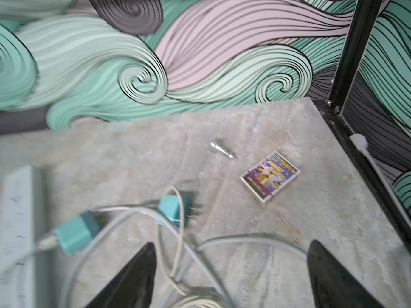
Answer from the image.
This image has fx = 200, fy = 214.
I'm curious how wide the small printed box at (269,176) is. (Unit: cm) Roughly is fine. around 6 centimeters
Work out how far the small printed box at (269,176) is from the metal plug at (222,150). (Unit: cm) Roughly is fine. around 11 centimeters
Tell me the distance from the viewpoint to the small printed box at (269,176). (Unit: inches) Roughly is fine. around 14 inches
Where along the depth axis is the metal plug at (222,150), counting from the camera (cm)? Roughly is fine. around 41 centimeters
